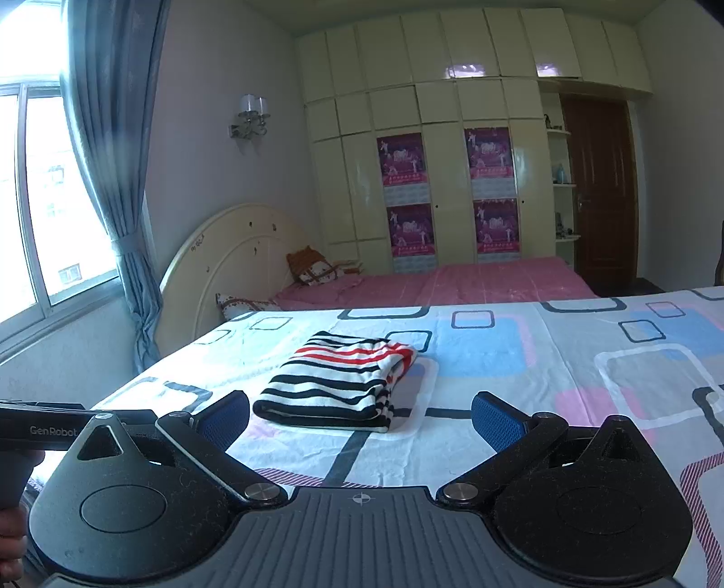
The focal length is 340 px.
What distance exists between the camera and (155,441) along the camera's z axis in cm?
7.2

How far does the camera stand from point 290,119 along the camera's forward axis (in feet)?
7.928

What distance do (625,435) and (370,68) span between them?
3215mm

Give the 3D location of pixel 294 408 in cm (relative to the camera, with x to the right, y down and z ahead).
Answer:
(-10.7, 14.7, 50.3)

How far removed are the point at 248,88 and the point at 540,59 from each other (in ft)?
7.940

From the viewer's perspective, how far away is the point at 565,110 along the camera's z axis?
248.4cm

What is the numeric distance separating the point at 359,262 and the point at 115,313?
226.3 centimetres

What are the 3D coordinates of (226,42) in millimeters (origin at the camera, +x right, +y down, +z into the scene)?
(-899, -1767, 1541)

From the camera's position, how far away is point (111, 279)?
107.2 cm

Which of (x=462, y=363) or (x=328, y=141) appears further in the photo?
(x=328, y=141)

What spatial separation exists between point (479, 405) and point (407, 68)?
3128 mm

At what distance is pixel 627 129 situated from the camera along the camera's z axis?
7.726 ft

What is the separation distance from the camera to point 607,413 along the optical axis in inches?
15.77

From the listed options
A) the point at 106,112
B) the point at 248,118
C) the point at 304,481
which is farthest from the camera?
the point at 248,118

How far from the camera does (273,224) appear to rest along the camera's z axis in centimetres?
212.9

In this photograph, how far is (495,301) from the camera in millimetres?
1557

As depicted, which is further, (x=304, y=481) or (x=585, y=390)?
(x=585, y=390)

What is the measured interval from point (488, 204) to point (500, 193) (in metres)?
0.149

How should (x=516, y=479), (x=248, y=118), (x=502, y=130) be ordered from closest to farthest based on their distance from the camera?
(x=516, y=479), (x=248, y=118), (x=502, y=130)

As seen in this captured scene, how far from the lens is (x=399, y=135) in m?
2.614

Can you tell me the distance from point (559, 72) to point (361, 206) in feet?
7.401

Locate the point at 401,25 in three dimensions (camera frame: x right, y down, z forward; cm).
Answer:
(33.9, -258.5, 220.0)

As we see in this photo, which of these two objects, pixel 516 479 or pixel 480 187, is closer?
pixel 516 479
